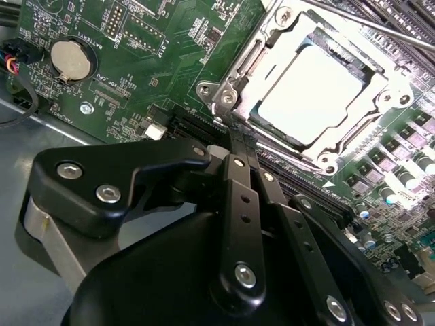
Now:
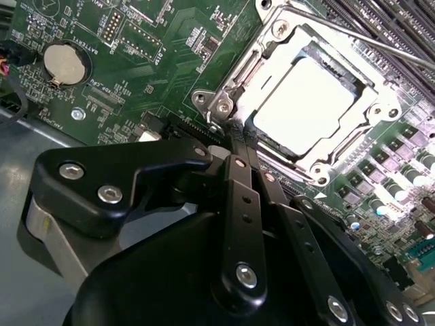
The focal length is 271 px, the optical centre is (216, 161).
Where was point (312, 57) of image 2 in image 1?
[318, 44]
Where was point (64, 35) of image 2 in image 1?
[69, 31]
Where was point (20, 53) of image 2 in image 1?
[28, 52]
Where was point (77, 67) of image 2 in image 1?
[83, 63]
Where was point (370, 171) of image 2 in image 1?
[380, 159]
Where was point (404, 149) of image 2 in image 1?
[416, 137]
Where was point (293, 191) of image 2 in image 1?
[300, 181]
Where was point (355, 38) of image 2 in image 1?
[362, 24]
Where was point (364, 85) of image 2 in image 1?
[373, 72]
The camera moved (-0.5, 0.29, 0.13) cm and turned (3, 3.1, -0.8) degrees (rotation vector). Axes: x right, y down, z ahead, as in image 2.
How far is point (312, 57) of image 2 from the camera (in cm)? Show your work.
Same point in image 1: (318, 44)
Lens distortion: small
Corrected for the turn = (318, 44) rotated by (-3, -3.1, 0.8) degrees = (301, 64)
Disparity in x = 301 - 312 = -11 px
Pixels from centre = 301 - 216 = 85 px
Depth = (focal length · move right - pixels from centre · move ahead) / disparity = (271 · (-0.5) - 85 · 0.13) / (-11) = (-135.5 - 11.05) / (-11) = -146.55 / (-11) = 13.3 cm
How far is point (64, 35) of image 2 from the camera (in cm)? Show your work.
Same point in image 1: (69, 31)
Lens distortion: small
Corrected for the turn = (69, 31) rotated by (-3, -3.1, 0.8) degrees = (55, 42)
Disparity in x = 55 - 64 = -9 px, too small to triangulate
Depth ≈ 13.2 cm
